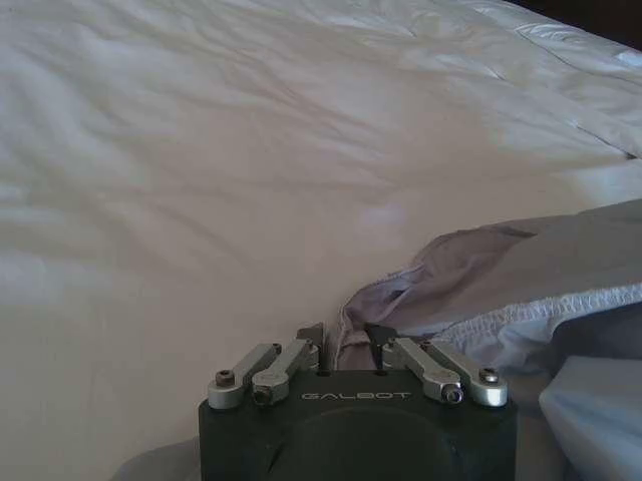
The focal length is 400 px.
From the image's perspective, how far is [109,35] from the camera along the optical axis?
41.2 cm

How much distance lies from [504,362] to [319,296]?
102 mm

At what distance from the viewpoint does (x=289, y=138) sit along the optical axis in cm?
36.2

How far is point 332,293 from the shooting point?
0.770 ft

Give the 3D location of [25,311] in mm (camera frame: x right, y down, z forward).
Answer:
(-129, 29, 170)

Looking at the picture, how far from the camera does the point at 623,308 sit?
0.166 metres

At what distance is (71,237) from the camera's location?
0.210 m

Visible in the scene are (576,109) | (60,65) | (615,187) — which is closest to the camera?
(60,65)

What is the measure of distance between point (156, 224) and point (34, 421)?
0.402 feet

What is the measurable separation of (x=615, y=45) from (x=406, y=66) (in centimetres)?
114.0

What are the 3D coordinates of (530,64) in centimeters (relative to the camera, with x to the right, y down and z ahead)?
(41.8, -36.6, 79.2)

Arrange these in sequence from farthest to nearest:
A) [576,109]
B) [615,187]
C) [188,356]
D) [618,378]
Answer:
[576,109] → [615,187] → [188,356] → [618,378]

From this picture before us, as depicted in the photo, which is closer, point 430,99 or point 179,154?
point 179,154

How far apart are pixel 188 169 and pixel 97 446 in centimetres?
19.6

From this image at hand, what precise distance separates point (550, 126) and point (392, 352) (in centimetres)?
60.3

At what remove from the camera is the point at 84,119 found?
11.64 inches

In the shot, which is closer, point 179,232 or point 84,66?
point 179,232

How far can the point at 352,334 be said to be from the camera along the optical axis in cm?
19.4

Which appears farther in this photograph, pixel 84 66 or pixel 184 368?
pixel 84 66

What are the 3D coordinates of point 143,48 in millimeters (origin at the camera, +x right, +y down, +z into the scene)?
(-186, -205, 407)

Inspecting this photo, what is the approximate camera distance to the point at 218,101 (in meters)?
0.370

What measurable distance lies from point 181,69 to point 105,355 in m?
0.322

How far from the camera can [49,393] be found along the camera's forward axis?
14.9cm
